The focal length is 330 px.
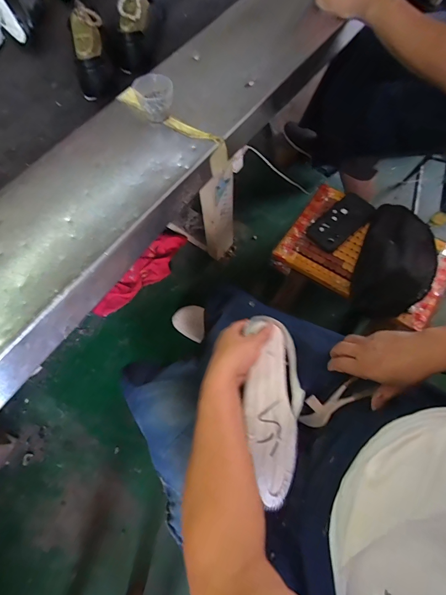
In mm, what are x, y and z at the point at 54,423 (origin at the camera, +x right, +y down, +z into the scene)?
(-534, 398, 1037)

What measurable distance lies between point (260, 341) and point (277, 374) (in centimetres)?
6.0

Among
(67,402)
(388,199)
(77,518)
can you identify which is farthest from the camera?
(388,199)

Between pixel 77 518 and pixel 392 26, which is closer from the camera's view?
pixel 392 26

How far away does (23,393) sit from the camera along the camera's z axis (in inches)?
42.13

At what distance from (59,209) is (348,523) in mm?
550

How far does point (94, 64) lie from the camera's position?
0.611m

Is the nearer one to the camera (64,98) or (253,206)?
(64,98)

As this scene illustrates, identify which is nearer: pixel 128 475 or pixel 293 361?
pixel 293 361

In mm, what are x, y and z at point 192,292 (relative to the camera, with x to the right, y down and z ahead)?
(-116, -20, 1263)

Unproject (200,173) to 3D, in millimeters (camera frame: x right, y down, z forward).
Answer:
(-38, -203, 536)

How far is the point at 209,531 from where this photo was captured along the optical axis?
0.316 metres

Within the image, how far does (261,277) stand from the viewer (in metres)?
1.262

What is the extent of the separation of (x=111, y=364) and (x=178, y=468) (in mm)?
696

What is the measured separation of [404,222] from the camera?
0.730 meters

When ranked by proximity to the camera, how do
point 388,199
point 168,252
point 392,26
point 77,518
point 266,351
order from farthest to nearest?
point 388,199
point 168,252
point 77,518
point 392,26
point 266,351

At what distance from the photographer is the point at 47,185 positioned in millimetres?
521

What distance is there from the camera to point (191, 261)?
1254 mm

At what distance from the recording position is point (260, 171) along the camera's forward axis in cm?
134.7

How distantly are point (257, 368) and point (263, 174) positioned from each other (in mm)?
1057

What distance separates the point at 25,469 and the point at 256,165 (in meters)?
1.339

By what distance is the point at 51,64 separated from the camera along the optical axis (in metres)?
0.698

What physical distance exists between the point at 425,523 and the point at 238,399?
0.781 ft
